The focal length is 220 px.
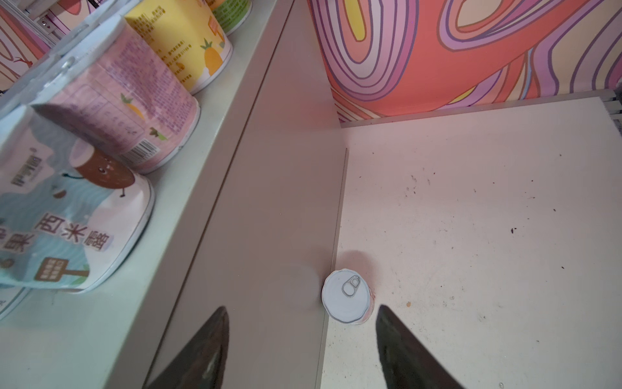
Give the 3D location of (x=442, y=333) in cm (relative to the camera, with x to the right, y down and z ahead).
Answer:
(21.5, 19.4, 32.5)

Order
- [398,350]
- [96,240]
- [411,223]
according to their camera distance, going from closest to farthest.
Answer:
[398,350]
[96,240]
[411,223]

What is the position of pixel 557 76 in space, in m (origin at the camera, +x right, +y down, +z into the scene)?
(0.497, -0.211, 0.418)

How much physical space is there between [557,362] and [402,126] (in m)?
0.433

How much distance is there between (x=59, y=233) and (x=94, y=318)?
4.4 centimetres

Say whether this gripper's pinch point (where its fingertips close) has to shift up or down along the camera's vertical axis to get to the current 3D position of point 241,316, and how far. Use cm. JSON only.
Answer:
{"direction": "down", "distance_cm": 4.0}

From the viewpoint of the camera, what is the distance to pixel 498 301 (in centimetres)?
31.8

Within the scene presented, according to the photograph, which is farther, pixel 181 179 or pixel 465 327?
pixel 465 327

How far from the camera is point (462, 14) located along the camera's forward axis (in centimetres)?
37.7

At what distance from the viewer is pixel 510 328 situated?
11.85 inches

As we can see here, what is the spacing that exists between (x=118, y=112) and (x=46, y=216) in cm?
6.2

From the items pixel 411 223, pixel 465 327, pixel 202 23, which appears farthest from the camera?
pixel 411 223

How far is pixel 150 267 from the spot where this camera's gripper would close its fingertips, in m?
0.079

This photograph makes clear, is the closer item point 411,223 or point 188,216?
point 188,216

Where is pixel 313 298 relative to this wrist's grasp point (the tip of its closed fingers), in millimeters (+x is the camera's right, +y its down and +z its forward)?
(24, 97, 233)

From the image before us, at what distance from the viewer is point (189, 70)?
7.00 inches

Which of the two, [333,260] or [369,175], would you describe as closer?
[333,260]

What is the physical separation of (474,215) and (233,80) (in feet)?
1.415

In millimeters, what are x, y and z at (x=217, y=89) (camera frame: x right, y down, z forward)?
(-66, -80, 178)

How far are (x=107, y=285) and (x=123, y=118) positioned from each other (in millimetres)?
89

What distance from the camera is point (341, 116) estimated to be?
1.999ft

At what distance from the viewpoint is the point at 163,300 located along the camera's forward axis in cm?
11.5

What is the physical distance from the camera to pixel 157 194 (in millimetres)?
142

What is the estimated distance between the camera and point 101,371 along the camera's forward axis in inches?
3.72

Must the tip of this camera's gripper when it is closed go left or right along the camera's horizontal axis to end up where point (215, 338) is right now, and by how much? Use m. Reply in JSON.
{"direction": "left", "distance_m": 0.028}

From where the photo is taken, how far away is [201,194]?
0.136 m

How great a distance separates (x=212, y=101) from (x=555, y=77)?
633mm
